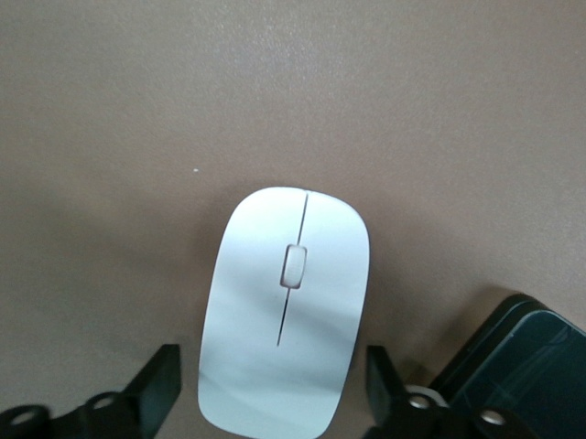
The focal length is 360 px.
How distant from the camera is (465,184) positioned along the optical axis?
14.0 cm

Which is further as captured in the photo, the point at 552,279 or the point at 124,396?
the point at 552,279

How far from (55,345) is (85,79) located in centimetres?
12.0

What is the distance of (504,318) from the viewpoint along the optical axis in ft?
0.463

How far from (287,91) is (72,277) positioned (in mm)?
123

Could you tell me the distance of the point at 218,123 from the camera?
13.9cm

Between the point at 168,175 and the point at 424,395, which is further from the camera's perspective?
the point at 168,175

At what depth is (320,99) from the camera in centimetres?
13.5

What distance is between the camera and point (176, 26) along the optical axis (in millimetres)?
132

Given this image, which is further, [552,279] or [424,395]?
[552,279]

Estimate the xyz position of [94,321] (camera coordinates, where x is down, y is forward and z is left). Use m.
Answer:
(0.045, 0.161, 0.092)

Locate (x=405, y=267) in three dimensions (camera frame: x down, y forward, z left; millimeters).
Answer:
(19, 149, -46)

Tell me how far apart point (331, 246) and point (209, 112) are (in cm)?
7.1

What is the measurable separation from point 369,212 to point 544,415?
4.26 inches

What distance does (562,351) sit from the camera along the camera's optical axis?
13.7 cm

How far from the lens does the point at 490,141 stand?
0.136m

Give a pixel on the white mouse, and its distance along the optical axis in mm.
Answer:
(285, 320), 136 mm

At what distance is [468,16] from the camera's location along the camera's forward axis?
0.417 feet
